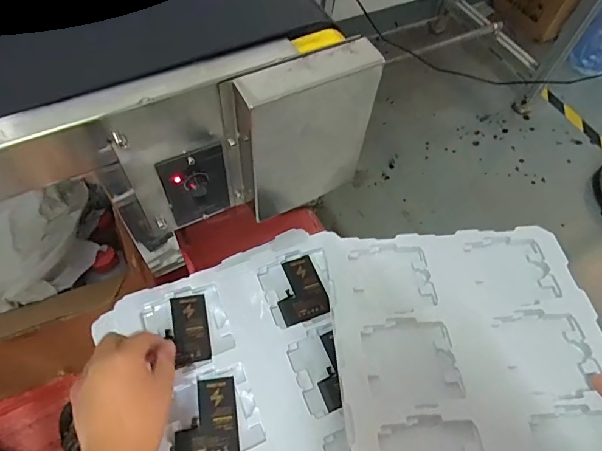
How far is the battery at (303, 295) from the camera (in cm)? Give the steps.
Endpoints: (287, 260), (310, 319)
Physical size ≈ 7.6 cm
Apparent size = √((310 − 287)² + (319 − 260)²) = 63 px
Focal length ≈ 430 px
Distance = focal length × physical size ÷ apparent size = 430 × 7.6 ÷ 63 = 51.9 cm
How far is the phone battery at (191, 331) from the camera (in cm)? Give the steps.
Endpoints: (182, 296), (191, 364)
Physical size ≈ 7.7 cm
Apparent size = √((191 − 182)² + (364 − 296)²) = 69 px
Distance = focal length × physical size ÷ apparent size = 430 × 7.7 ÷ 69 = 48.0 cm
